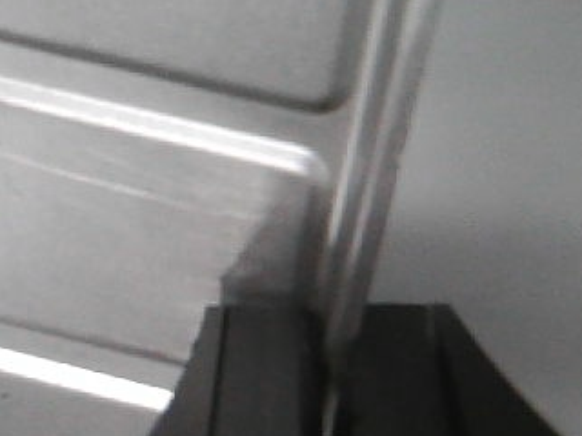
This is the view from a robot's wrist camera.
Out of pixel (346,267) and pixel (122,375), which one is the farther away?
pixel (122,375)

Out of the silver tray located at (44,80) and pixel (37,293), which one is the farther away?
pixel (37,293)

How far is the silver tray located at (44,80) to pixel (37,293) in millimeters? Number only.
35

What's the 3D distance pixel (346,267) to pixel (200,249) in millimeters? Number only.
21

